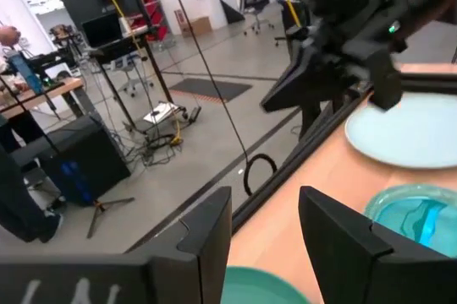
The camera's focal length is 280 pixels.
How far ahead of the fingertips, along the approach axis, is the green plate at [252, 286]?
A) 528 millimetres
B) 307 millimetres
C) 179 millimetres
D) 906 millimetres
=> C) 179 millimetres
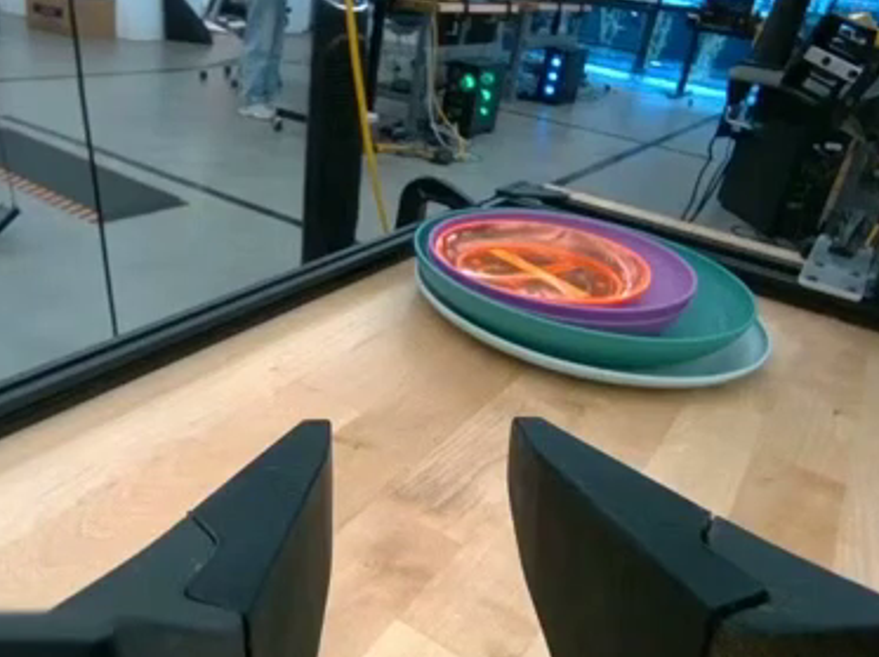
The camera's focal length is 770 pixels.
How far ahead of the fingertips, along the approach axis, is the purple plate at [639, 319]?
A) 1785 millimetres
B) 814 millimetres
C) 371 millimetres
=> C) 371 millimetres
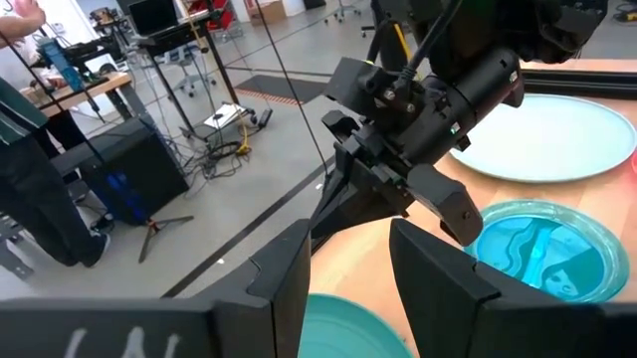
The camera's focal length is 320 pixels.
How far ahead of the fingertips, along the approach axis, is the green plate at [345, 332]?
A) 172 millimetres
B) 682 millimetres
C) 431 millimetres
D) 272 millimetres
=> A) 172 millimetres
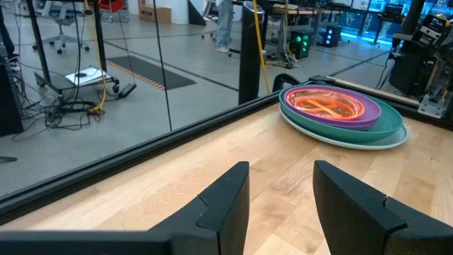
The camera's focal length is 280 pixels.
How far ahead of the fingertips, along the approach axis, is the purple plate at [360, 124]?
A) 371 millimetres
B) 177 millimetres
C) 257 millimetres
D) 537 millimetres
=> A) 371 millimetres
